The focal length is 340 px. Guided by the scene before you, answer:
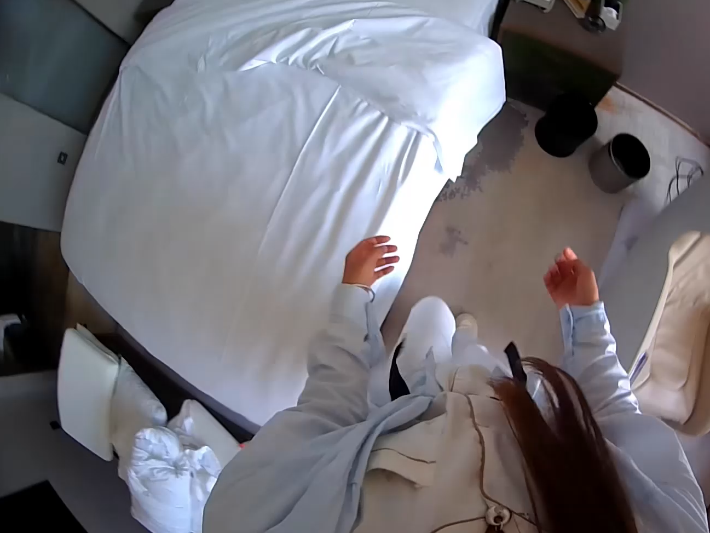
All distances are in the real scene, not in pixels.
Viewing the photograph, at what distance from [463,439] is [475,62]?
0.929 meters

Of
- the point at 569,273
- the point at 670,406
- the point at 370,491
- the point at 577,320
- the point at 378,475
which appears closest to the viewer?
the point at 370,491

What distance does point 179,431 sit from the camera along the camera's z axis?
1.136m

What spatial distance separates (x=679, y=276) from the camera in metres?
0.764

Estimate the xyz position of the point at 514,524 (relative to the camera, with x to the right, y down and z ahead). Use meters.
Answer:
(0.101, 0.185, 0.164)

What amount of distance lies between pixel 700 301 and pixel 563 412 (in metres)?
1.212

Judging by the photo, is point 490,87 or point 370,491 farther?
point 490,87

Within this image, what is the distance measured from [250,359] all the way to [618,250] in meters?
1.426

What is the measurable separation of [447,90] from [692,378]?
4.550 feet

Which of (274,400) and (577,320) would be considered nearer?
(577,320)

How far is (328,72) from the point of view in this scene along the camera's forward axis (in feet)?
3.003

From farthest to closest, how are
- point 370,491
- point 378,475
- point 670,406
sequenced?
point 670,406
point 378,475
point 370,491

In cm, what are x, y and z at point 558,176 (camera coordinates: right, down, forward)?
(89.4, -41.0, 126.4)

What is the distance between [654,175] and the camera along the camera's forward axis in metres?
1.136

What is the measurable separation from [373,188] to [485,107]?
0.448 meters

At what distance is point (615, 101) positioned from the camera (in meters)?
1.164

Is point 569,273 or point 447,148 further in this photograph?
point 447,148

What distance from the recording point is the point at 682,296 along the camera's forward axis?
79.6cm

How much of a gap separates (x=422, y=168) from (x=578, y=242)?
0.890 metres

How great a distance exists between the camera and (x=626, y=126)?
116.8cm

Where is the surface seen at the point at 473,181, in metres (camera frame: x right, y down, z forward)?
(0.513, -0.376, 1.381)

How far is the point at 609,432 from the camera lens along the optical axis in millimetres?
268

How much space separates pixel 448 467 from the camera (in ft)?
0.780
